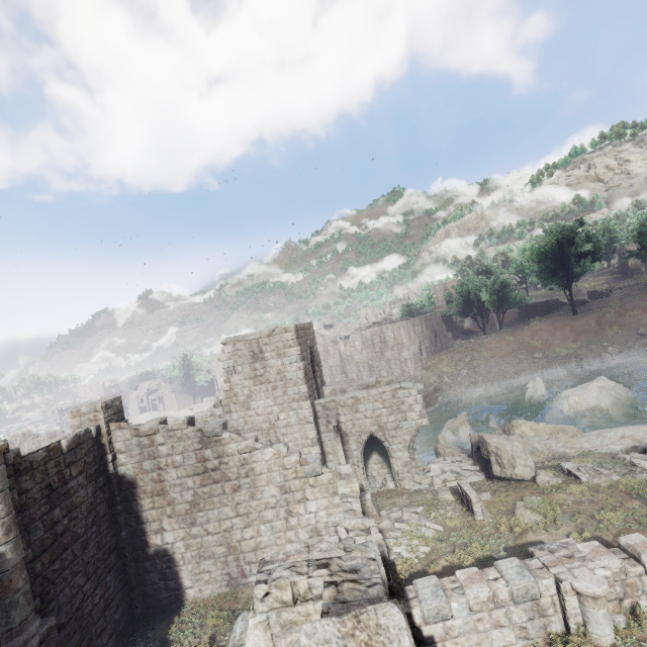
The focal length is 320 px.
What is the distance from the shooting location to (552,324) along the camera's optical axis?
4231 centimetres

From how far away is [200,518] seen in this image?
12.7 metres

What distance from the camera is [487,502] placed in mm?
13672

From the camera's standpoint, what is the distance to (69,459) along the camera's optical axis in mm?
11008

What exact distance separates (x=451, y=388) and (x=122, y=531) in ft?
116

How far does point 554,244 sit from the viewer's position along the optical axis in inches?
1652

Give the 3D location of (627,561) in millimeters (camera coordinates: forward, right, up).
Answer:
(8312, 7806, -6117)

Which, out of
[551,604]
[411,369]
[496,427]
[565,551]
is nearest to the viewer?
[551,604]

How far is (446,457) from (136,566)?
618 inches

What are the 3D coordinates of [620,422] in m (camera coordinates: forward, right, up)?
(24.09, 22.10, -7.34)

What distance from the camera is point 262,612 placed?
367 cm

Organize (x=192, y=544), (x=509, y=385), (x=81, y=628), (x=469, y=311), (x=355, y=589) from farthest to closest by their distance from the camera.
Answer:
(x=469, y=311)
(x=509, y=385)
(x=192, y=544)
(x=81, y=628)
(x=355, y=589)

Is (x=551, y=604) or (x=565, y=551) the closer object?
(x=551, y=604)

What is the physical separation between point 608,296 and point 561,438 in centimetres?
4285

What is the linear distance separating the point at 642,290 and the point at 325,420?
47344 mm

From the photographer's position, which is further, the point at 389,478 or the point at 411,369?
the point at 411,369

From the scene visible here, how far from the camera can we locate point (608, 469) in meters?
13.6

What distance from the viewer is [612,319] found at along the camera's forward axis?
38.6 metres

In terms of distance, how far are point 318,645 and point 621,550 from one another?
11.1 metres

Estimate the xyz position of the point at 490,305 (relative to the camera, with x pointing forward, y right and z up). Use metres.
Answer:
(48.78, 25.23, 2.67)

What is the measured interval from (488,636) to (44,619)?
37.6 ft

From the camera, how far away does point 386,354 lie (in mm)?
44719

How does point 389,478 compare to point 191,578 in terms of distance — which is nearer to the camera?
point 191,578
